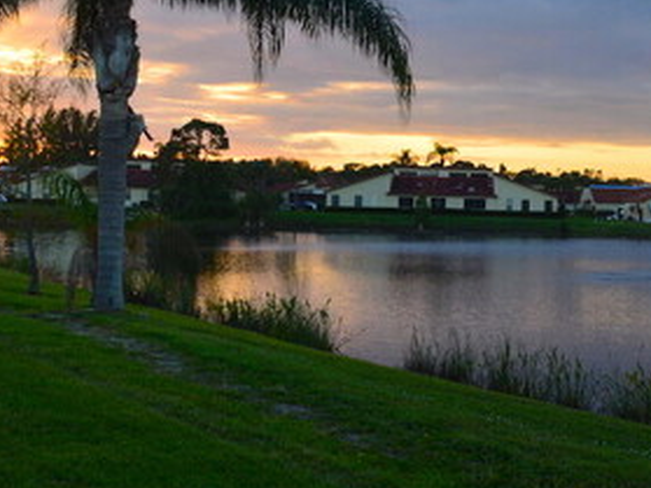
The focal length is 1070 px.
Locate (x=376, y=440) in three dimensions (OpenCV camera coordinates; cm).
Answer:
(45, 166, 920)

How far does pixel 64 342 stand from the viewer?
1405 cm

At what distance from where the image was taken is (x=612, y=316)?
93.7ft

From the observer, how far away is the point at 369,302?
3200cm

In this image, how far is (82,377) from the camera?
11.7m

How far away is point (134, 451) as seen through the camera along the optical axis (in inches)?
331

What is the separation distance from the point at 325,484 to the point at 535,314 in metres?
22.2

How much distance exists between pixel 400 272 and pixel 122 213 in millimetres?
27513

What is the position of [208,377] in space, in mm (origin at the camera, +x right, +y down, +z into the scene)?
(-1257, 1448, 12005)

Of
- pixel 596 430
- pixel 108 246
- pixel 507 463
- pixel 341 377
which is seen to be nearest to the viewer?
pixel 507 463

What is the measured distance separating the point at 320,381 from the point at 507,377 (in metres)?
6.09

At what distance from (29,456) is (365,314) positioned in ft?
68.5

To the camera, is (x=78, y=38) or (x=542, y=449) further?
(x=78, y=38)

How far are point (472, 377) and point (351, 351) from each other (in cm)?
436

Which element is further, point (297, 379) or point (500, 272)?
point (500, 272)

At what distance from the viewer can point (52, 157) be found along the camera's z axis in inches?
1061

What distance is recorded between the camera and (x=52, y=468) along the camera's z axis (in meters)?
7.89

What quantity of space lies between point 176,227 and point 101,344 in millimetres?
31591

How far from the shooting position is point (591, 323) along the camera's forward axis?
27.0 m

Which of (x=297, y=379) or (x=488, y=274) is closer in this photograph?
(x=297, y=379)

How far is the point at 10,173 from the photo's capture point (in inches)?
1142

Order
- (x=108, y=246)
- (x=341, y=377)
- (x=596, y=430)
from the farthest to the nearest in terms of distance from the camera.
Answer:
(x=108, y=246) → (x=341, y=377) → (x=596, y=430)

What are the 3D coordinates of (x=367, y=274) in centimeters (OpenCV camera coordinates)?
(173, 121, 4320)
